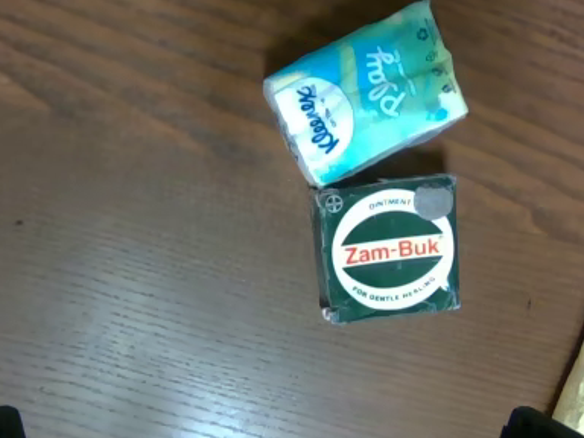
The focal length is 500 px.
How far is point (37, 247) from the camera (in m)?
0.24
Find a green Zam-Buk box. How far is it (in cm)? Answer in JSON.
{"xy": [385, 233], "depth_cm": 22.3}
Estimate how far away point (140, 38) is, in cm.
22.5
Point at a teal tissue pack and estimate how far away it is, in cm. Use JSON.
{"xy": [365, 96], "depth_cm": 20.2}
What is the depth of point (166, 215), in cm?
24.1
